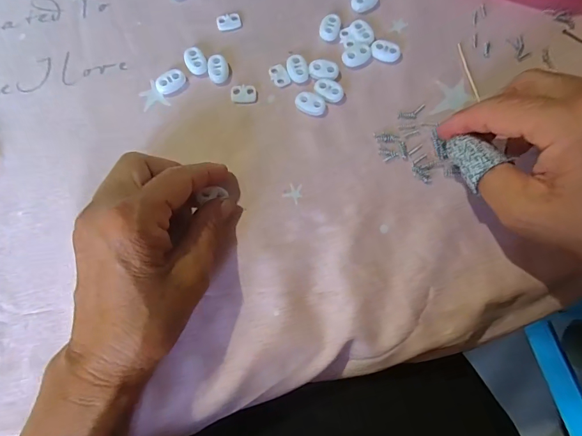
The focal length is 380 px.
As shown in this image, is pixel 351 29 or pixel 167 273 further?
pixel 351 29

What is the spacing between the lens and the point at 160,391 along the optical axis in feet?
0.744

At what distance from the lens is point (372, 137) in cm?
27.5

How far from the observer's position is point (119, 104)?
271mm

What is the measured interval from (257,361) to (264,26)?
24.6cm

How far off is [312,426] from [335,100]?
0.796 ft

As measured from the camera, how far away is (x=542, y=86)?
0.215 m

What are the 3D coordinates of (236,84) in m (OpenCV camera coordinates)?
(-0.041, -0.099, 0.280)

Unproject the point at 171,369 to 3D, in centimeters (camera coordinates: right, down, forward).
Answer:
(-7.4, 9.4, 23.0)

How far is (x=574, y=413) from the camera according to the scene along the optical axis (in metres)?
0.584

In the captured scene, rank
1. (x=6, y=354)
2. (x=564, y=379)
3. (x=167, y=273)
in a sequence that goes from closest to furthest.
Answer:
(x=167, y=273) < (x=6, y=354) < (x=564, y=379)

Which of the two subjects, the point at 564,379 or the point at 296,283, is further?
the point at 564,379

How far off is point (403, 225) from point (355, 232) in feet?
0.108

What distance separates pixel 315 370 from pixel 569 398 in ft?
1.816

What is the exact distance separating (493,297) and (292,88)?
0.646 ft

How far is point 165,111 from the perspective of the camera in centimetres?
27.2

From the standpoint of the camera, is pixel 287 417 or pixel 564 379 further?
pixel 564 379

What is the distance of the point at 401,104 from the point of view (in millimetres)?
284

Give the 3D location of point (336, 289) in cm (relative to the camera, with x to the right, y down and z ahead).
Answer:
(2.8, 4.5, 24.1)

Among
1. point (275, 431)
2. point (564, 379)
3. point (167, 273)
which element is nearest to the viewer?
point (167, 273)

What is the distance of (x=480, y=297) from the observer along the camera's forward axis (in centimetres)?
24.9

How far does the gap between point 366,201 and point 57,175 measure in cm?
21.5

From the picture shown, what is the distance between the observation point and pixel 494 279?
25.2cm
